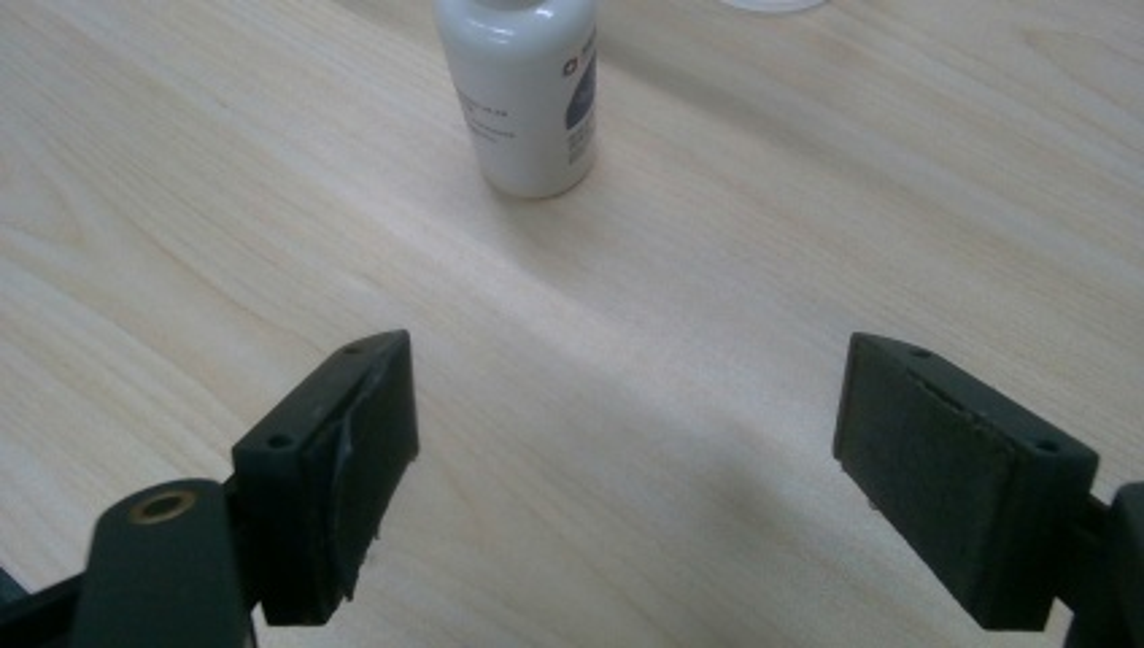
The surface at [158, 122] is 0 mm above the table.
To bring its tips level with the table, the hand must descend 22 mm.
